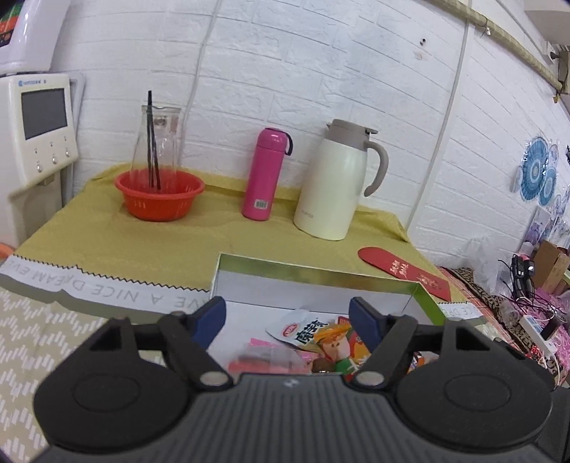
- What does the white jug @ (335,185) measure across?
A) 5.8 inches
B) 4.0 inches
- A
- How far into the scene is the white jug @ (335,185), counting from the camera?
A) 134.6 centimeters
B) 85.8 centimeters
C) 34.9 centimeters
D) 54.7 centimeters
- D
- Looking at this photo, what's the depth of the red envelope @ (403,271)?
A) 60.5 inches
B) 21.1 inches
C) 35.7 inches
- B
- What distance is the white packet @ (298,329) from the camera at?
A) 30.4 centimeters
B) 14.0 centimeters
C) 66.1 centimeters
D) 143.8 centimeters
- A
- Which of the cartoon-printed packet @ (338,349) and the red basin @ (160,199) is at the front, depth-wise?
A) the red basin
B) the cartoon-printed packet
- B
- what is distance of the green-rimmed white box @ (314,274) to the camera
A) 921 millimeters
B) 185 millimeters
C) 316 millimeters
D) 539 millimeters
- C
